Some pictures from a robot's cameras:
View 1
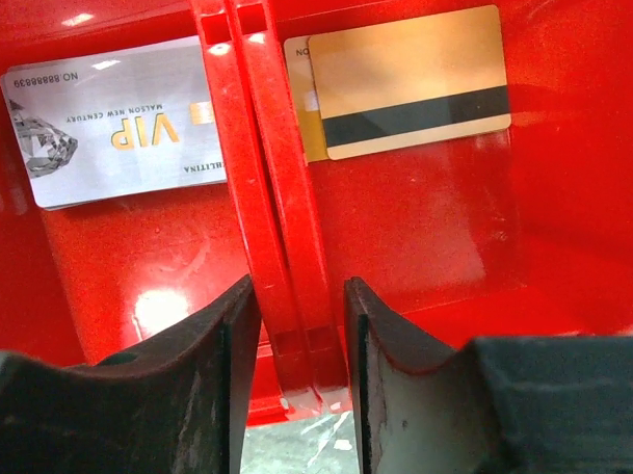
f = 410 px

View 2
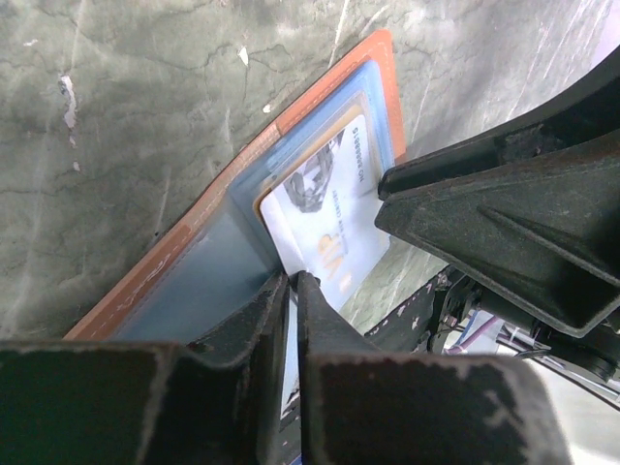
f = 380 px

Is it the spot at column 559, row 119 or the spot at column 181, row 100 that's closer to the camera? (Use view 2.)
The spot at column 181, row 100.
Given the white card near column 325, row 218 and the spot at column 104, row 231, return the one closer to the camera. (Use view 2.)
The spot at column 104, row 231.
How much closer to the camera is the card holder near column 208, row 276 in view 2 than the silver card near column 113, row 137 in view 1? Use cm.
3.2 centimetres.
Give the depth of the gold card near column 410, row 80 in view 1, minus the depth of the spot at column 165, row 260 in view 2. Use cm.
6.1 centimetres.
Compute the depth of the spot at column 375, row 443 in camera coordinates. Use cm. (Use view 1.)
7.4 centimetres.
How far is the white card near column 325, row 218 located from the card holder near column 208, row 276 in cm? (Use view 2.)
5.2 centimetres.
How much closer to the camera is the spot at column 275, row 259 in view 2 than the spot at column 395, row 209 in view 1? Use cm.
4.1 centimetres.
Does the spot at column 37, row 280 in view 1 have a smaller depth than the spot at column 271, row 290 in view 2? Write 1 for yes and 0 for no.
0
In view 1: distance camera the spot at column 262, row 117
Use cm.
10.8 centimetres.
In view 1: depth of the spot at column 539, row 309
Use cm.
19.0 centimetres.
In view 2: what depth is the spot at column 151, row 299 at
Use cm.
11.4 centimetres.
